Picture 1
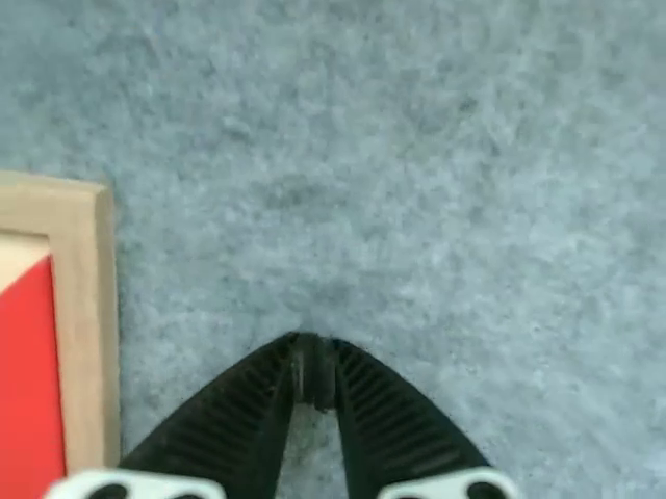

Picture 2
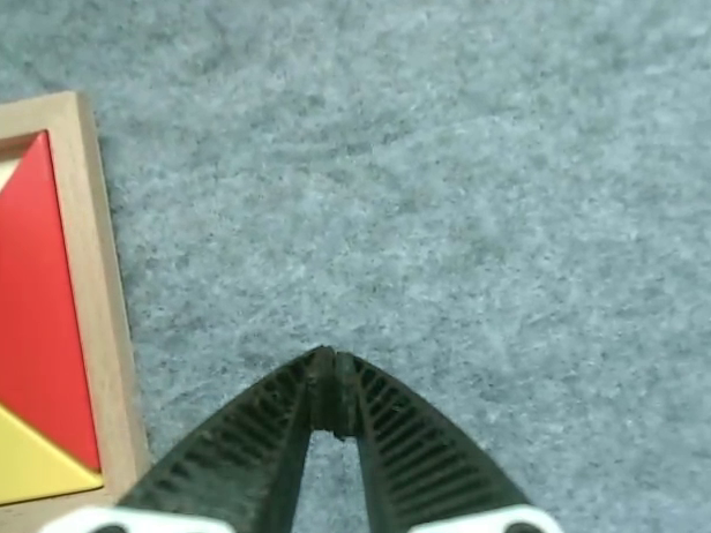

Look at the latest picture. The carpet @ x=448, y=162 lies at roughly 15.1cm from the camera.
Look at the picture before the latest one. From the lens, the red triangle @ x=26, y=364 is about 10.7cm away.
